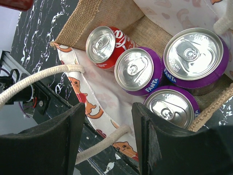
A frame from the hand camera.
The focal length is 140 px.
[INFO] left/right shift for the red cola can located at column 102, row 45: Left by 0.4 in.
